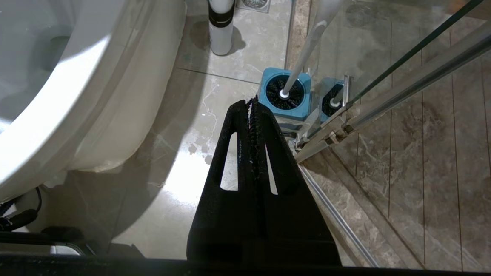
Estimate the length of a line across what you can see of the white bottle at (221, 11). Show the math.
Real size: about 5.7 cm
Opposite edges: (209, 11), (233, 12)
Size in the image = sqrt((233 - 209)^2 + (12 - 11)^2) = 24 px
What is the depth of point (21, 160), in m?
0.265
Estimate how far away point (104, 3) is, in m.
0.322
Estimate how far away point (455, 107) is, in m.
0.731
